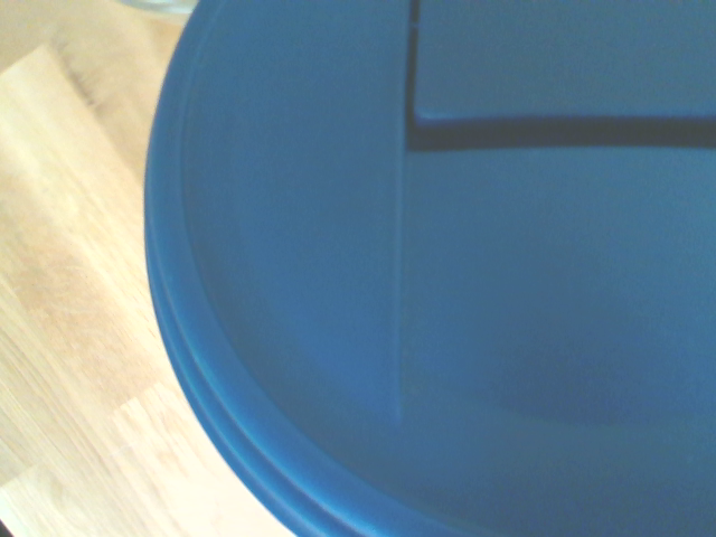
The point at (73, 95) appears at a camera distance of 391 millimeters.
The z-distance from the camera to the point at (45, 508) is 419 millimeters.
Between the point at (36, 130) and the point at (92, 118), the distance is 33 millimeters.
In camera coordinates, the point at (92, 118) has a depth of 394 millimeters.
The distance from the camera to the point at (101, 286) is 403 millimeters.
The camera is separated from the point at (36, 130) by 394 millimeters.
Along the camera's viewing axis, the point at (124, 46) is 385 millimeters out.
The image puts the point at (11, 514) at a depth of 423 millimeters.
